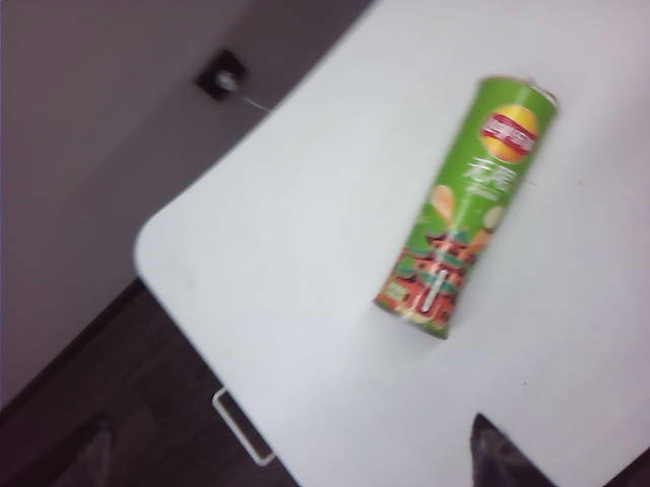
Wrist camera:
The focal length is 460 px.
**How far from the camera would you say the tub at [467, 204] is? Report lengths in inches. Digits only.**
13.8

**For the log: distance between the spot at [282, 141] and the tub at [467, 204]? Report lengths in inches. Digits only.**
8.3

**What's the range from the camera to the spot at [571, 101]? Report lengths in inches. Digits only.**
15.8

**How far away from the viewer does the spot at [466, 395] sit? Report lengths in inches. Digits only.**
15.4

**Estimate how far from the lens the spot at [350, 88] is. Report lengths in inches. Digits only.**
18.1

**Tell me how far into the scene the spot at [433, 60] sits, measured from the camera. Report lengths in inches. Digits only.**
17.4

